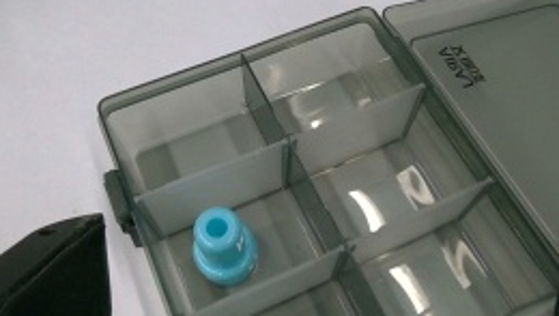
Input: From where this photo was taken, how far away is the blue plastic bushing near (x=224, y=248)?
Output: I'd estimate 16.5 centimetres.
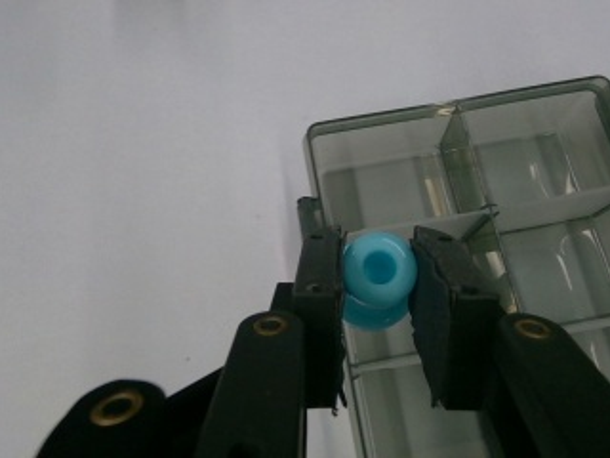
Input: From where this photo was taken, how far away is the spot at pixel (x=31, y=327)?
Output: I'd estimate 20.3 centimetres.
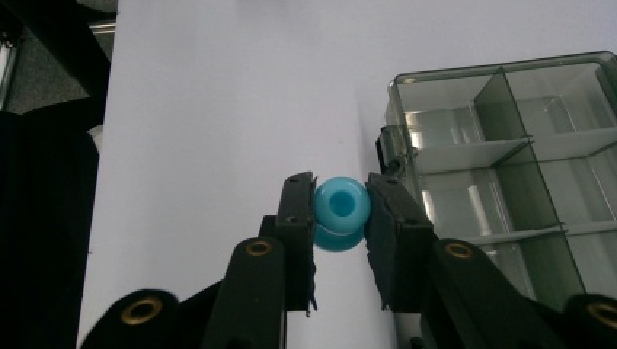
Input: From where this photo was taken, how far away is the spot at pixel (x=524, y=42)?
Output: I'd estimate 23.4 centimetres.
